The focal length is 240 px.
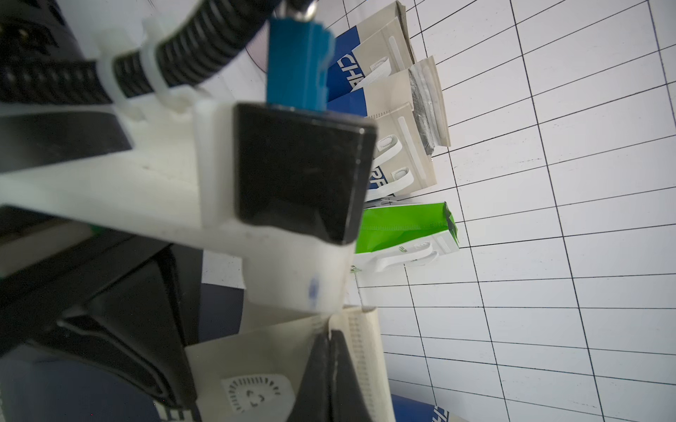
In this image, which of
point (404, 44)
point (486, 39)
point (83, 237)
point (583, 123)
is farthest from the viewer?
point (486, 39)

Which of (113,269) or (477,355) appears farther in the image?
(477,355)

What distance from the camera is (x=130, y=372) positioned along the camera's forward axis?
0.110m

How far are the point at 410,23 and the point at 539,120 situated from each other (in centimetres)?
35.2

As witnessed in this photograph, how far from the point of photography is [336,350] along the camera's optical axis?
0.263ft

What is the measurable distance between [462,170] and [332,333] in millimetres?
567

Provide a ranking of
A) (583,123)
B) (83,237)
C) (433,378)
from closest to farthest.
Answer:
(83,237) < (583,123) < (433,378)

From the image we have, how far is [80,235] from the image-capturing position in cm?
7.1

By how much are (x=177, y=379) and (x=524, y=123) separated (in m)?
0.650

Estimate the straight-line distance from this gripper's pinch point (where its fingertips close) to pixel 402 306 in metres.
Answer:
0.624

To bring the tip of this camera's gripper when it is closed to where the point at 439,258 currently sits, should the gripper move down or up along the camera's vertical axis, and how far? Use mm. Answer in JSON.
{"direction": "down", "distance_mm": 61}

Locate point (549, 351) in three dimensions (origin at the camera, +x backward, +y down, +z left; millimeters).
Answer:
(-506, 282, -475)

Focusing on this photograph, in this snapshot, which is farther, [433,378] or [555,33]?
[433,378]

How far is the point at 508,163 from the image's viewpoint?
0.504 metres

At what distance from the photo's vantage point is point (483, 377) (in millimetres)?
572

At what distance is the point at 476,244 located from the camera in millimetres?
550

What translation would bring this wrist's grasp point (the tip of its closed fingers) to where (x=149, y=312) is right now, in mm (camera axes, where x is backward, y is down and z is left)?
(3, -14, 70)

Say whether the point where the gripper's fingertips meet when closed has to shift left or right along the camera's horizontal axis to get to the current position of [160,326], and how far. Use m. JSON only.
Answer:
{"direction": "left", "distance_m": 0.070}

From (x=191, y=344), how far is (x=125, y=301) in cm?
4.8

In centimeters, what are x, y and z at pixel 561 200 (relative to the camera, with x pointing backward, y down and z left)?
(-47.0, -1.9, -46.5)

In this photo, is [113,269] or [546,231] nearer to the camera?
[113,269]

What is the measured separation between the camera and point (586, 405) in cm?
48.7

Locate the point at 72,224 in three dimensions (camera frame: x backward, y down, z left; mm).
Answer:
(-70, 4, 76)

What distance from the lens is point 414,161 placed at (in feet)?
1.397

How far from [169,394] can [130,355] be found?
3.9 centimetres

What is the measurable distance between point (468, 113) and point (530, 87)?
111 millimetres

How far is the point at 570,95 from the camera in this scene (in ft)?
1.467
